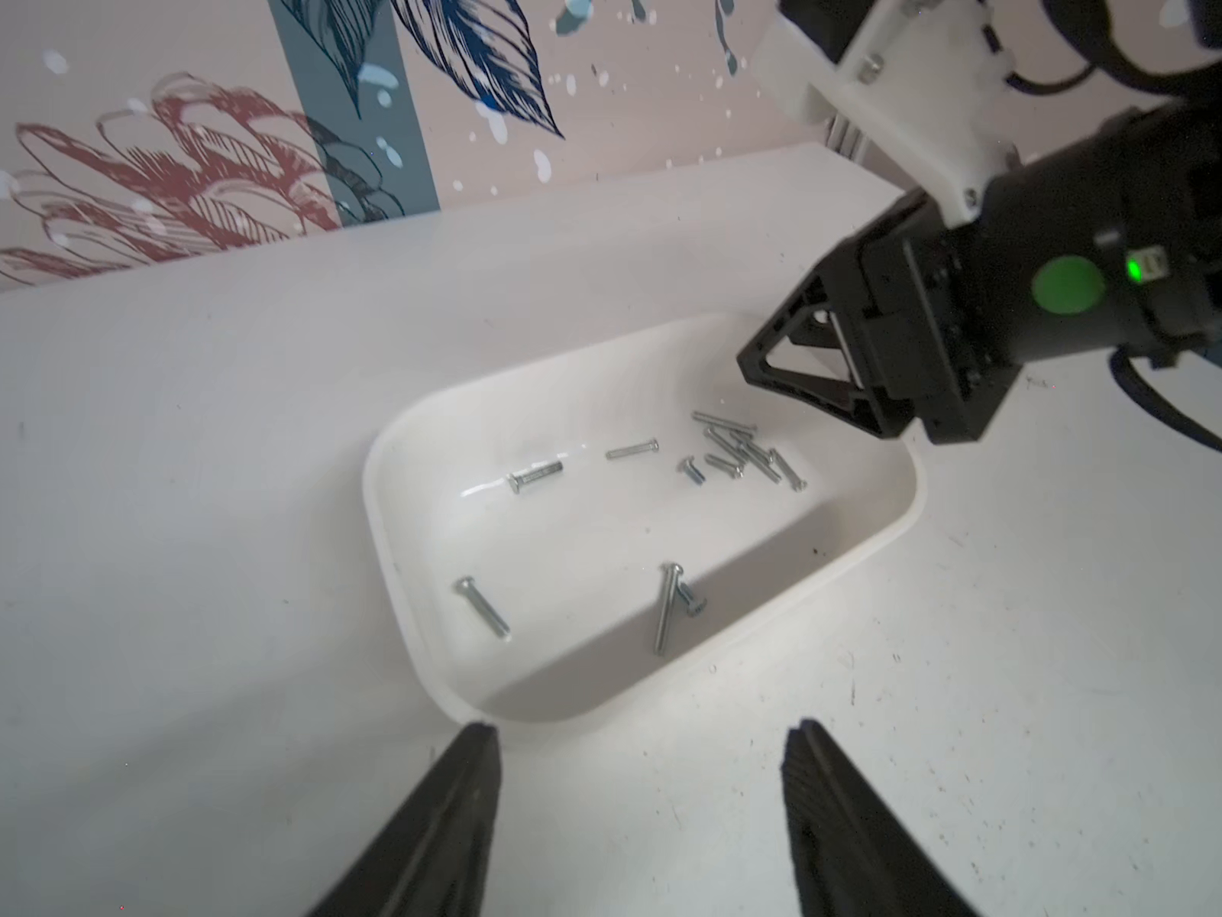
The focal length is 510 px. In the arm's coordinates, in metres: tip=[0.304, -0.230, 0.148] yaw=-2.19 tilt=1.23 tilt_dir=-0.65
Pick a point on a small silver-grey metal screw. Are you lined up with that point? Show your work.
Small silver-grey metal screw: at (466, 587)
Where the gripper would land if it went straight down: (606, 857)
Offset right in the image ≈ -0.075 m
Offset up in the image ≈ 0.099 m
Image right, in the arm's axes = (cos(yaw), sin(yaw)) = (cos(-2.19), sin(-2.19)) = (-0.580, -0.814)
Image up, in the arm's axes = (-sin(yaw), cos(yaw)) = (0.814, -0.580)
Move = offset right * image right + offset up * image up = -0.075 * (-0.580, -0.814) + 0.099 * (0.814, -0.580) = (0.124, 0.004) m
Target = tip + move = (0.304, -0.230) + (0.124, 0.004) = (0.428, -0.226) m
Length of the move = sqrt(0.124^2 + 0.004^2) = 0.124 m
Lined up (within 0.02 m)? 0.124 >= 0.02, so no
